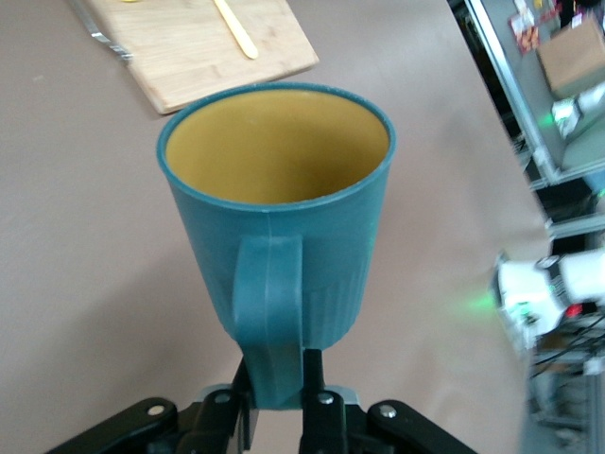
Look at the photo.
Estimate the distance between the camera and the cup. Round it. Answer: 17 cm.
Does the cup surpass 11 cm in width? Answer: no
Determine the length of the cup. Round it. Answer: It's 11 cm long.
